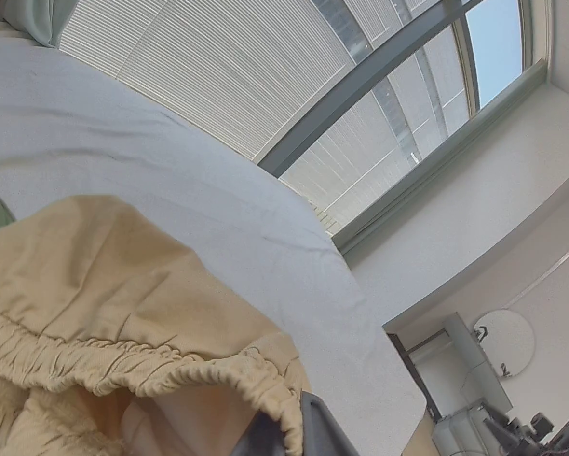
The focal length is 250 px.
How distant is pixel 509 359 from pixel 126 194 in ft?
9.333

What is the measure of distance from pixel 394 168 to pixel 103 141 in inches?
78.08

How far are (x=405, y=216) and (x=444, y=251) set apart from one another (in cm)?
44.6

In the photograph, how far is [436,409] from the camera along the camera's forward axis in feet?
5.934

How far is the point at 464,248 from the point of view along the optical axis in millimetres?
1691

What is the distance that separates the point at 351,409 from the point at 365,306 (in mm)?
698

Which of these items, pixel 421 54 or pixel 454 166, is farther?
pixel 454 166

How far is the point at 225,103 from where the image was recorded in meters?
1.263

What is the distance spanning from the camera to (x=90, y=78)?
2.222 ft

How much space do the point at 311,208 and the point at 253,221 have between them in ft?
2.972

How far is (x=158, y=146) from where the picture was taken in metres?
0.718

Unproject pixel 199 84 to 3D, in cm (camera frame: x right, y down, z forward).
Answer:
(-41.4, -71.5, 113.8)

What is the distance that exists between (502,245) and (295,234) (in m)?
1.830

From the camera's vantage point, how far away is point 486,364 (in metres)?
1.507

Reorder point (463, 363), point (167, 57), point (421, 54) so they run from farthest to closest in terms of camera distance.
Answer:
point (463, 363)
point (421, 54)
point (167, 57)

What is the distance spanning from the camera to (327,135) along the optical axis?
5.016 feet

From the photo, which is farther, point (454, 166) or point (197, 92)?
point (454, 166)

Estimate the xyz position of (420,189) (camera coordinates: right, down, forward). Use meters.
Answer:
(1.158, -0.359, 1.991)

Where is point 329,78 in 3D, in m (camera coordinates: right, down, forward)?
(0.258, -0.884, 1.372)

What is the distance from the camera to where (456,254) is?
1.711m

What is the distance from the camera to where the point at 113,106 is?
0.666 m

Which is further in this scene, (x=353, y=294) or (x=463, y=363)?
(x=463, y=363)

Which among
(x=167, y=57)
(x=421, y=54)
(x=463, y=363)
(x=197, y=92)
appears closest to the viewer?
(x=167, y=57)
